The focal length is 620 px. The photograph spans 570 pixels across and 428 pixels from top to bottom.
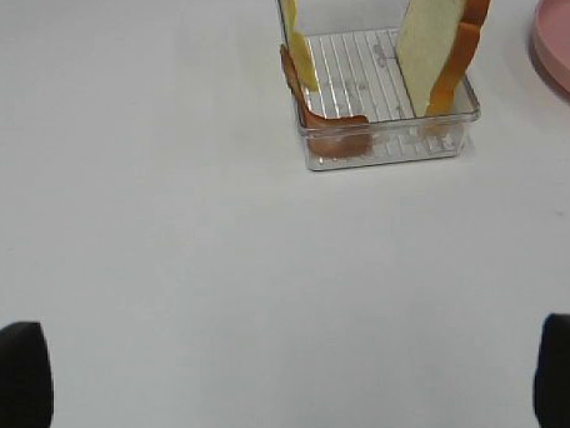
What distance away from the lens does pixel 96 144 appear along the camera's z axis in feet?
1.662

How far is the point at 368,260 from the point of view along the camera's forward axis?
0.426 m

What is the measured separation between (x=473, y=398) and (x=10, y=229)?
33.6 centimetres

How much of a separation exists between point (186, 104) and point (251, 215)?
5.44 inches

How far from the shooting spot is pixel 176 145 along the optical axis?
0.503 m

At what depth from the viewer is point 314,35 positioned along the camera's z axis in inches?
23.15

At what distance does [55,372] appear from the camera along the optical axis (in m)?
0.384

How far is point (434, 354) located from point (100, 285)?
22.3cm

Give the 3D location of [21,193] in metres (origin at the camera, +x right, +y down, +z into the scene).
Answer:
(-0.201, -0.016, 0.476)

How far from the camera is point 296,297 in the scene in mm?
409

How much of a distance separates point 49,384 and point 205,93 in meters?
0.443

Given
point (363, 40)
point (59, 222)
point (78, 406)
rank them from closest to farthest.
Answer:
point (78, 406), point (59, 222), point (363, 40)

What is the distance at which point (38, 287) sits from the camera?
0.422 m

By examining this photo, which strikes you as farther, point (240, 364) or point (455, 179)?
point (455, 179)

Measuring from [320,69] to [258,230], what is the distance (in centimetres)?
18.9

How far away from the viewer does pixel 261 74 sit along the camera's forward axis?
1.822 ft

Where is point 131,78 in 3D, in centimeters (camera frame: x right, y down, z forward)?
(-13.8, -12.3, 55.7)

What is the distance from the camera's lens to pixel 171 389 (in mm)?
373

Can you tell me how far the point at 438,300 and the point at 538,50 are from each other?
272 mm

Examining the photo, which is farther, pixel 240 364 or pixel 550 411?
pixel 240 364

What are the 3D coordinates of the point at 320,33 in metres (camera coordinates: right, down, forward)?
(0.034, -0.174, 0.589)

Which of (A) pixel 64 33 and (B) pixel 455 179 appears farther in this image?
(A) pixel 64 33

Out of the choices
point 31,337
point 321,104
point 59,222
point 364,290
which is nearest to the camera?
point 31,337
